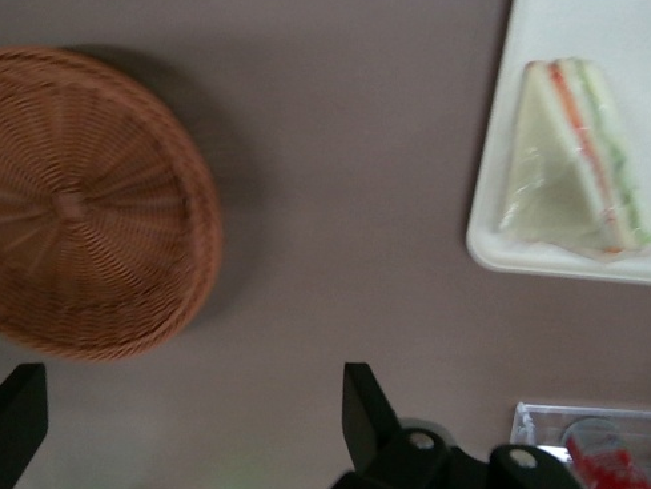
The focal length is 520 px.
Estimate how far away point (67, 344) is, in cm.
49.4
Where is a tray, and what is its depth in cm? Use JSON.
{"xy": [623, 5], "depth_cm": 37.0}
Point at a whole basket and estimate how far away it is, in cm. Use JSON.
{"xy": [57, 204], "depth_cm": 47.7}
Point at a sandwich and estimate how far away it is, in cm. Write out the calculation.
Pixel: (577, 164)
Edge pixels: (574, 253), (601, 76)
Span in the image = √((601 - 574)² + (253 - 76)²) = 179 px
True span ≈ 14.6 cm
Distance from the camera = focal length · true span / span in the image = 520 · 14.6 / 179 = 42.4 cm
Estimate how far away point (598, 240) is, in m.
0.407
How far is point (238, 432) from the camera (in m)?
0.576
